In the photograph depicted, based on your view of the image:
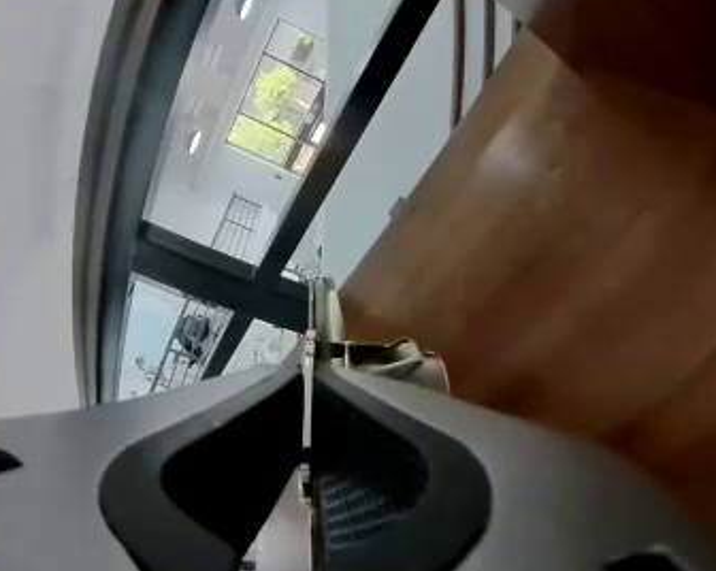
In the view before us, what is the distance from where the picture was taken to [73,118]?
10.007ft

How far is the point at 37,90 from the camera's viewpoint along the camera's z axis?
216.7cm

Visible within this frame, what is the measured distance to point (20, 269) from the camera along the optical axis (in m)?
3.26

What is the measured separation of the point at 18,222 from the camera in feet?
9.46

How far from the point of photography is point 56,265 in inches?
161.73

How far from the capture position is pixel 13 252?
3.00 meters

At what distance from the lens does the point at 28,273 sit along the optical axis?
348.7 cm

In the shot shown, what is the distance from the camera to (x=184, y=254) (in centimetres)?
37.8

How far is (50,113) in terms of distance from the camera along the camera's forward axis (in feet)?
8.45
